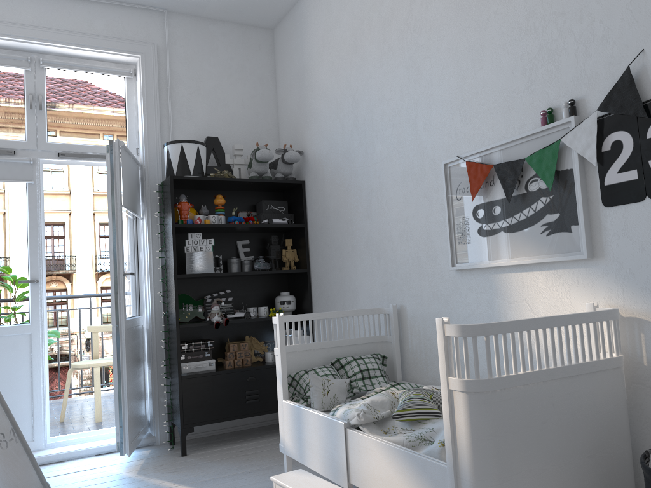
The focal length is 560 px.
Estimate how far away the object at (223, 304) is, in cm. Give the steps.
Edges: (204, 307), (232, 301)
Real size ~ 19.4 cm
Size in the image = sqrt((232 - 204)**2 + (307 - 301)**2) = 29 px
Depth = focal length * real size / size in the image = 560 * 19.4 / 29 = 374.6 cm
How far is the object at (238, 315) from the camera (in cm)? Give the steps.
Edges: (224, 315), (251, 315)
Real size ~ 17.1 cm
Size in the image = 251 - 224 = 27 px
Depth = focal length * real size / size in the image = 560 * 17.1 / 27 = 354.7 cm
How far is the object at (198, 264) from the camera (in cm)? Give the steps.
Edges: (185, 262), (213, 262)
Real size ~ 17.6 cm
Size in the image = 213 - 185 = 28 px
Depth = focal length * real size / size in the image = 560 * 17.6 / 28 = 352.0 cm
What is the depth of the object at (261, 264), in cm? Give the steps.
Edges: (232, 265), (279, 264)
Real size ~ 31.8 cm
Size in the image = sqrt((279 - 232)**2 + (265 - 264)**2) = 47 px
Depth = focal length * real size / size in the image = 560 * 31.8 / 47 = 378.9 cm
